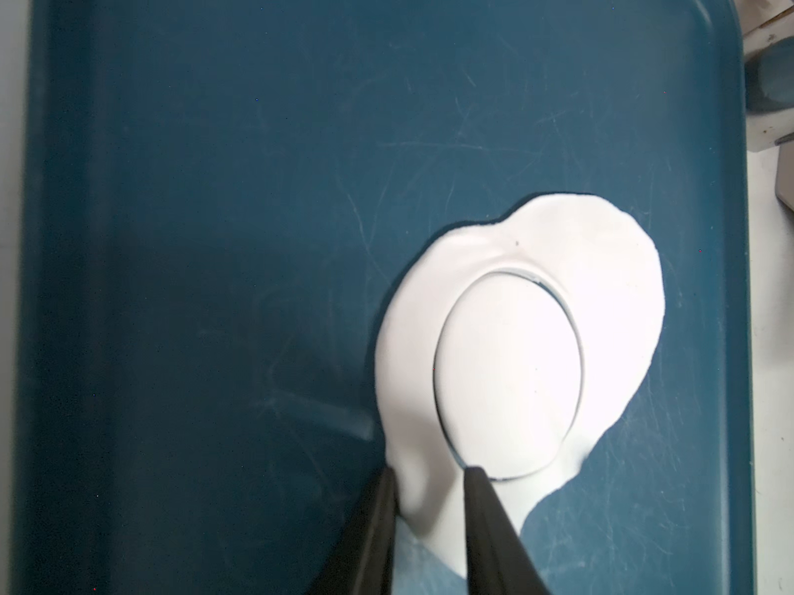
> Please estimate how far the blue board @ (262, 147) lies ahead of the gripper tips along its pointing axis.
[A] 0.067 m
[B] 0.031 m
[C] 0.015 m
[B] 0.031 m
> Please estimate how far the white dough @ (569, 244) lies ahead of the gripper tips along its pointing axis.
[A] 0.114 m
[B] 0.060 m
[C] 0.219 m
[B] 0.060 m
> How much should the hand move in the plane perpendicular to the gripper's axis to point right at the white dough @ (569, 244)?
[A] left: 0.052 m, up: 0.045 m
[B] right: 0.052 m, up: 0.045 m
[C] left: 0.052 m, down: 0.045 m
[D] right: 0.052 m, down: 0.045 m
[B] right: 0.052 m, up: 0.045 m
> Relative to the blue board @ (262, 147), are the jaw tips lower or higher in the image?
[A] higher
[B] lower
[B] lower
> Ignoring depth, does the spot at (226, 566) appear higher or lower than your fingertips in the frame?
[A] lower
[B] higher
[A] lower
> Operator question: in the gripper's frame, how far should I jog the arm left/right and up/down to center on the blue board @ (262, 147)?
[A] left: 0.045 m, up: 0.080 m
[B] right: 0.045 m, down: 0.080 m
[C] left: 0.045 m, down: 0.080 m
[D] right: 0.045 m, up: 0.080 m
[A] left: 0.045 m, up: 0.080 m
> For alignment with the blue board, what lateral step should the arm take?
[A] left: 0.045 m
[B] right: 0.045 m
[A] left: 0.045 m
